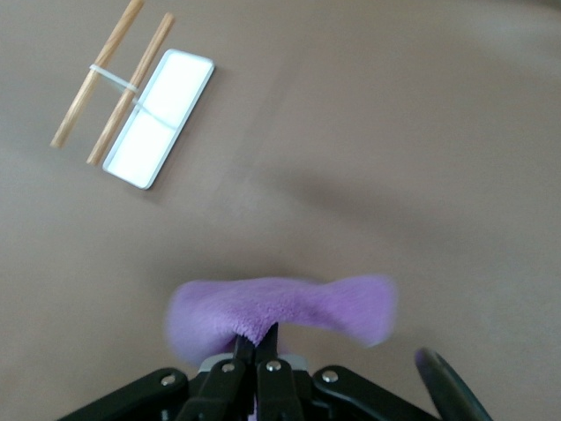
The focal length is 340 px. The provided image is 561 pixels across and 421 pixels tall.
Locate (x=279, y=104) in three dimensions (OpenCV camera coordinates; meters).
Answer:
(-0.002, -0.162, 0.523)

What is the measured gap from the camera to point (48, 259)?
0.571 m

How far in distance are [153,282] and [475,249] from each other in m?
0.434

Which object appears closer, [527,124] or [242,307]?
[242,307]

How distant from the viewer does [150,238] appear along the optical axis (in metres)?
0.525

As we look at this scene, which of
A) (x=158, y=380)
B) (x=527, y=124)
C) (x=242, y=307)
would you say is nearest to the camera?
(x=158, y=380)

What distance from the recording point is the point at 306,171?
0.482 meters

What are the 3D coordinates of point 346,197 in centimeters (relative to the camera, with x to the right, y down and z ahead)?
(8.8, -1.8, 45.7)

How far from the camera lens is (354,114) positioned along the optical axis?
484mm

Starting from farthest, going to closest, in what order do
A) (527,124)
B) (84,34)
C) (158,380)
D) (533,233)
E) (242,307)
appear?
(84,34), (527,124), (533,233), (242,307), (158,380)

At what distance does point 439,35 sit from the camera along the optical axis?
0.478 metres

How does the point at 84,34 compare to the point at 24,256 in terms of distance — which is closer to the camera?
the point at 24,256

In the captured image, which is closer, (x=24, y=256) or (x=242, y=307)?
(x=242, y=307)

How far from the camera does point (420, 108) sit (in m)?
0.459

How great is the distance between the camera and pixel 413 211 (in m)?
0.428

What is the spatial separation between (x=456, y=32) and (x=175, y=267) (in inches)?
20.53

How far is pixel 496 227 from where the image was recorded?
39.7cm

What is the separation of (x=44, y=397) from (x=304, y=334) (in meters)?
0.408

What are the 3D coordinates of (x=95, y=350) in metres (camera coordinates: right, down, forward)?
(-0.273, 0.207, 0.500)

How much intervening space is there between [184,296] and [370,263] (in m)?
0.295

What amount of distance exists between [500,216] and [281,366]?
38.6cm

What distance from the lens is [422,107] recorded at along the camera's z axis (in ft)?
1.507

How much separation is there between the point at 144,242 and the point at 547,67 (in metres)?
0.602
